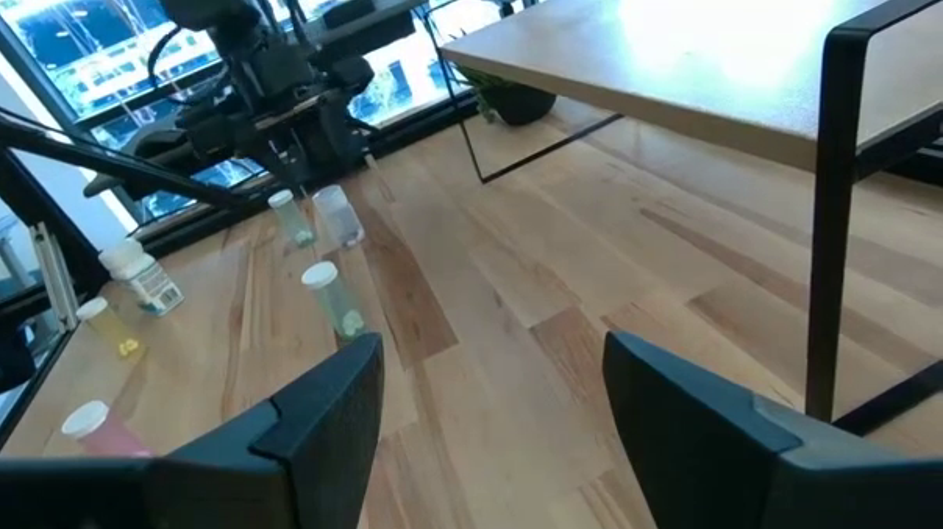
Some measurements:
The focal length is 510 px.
* **approach-axis distance from the jaw tips to the pink bottle:** 6.6 inches.
* **the pink bottle in-plane TCP correction:** Left by 9.6 inches, down by 6.0 inches.
